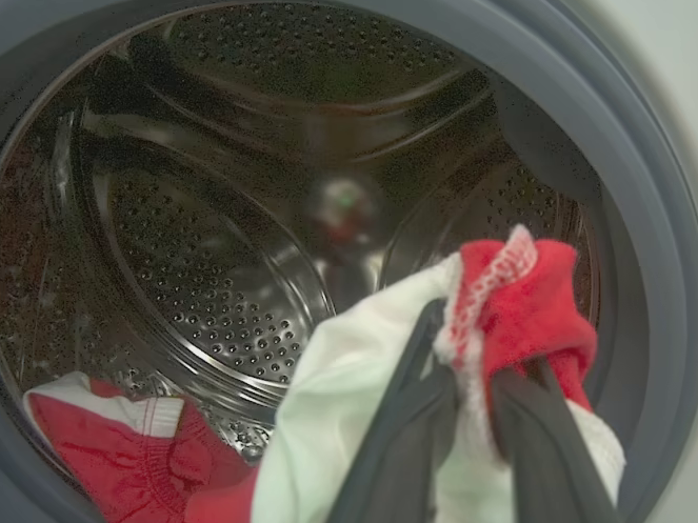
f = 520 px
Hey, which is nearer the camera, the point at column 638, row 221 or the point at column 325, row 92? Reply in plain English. The point at column 638, row 221.
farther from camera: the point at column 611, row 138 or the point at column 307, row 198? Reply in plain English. the point at column 307, row 198
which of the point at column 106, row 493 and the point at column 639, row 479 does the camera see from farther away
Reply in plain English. The point at column 106, row 493 is further.
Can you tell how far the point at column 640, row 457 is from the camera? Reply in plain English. Roughly 207 mm.
